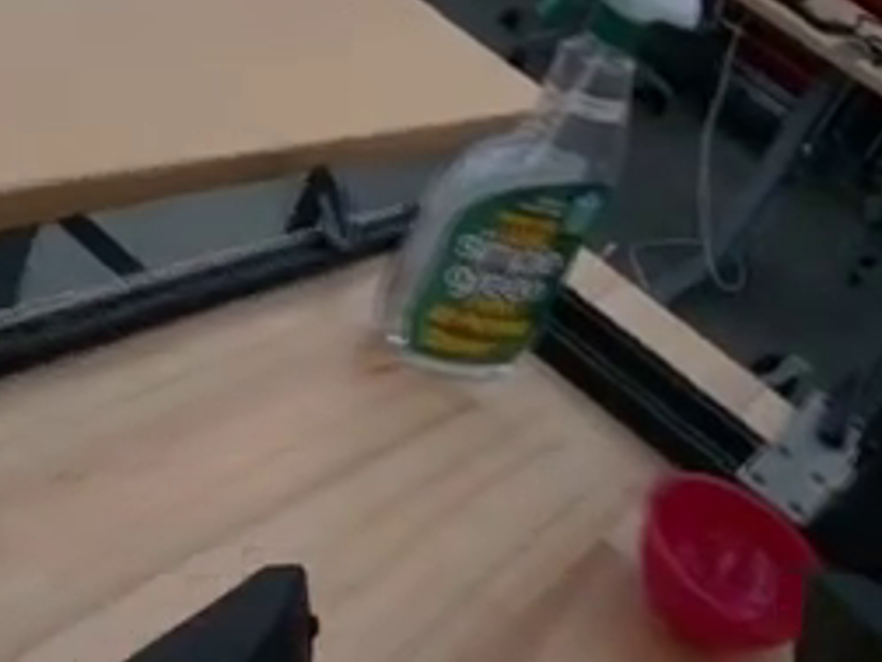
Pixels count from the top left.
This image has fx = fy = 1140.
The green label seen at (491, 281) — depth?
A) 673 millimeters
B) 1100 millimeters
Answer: A
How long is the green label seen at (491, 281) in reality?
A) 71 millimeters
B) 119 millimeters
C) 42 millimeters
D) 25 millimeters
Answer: B
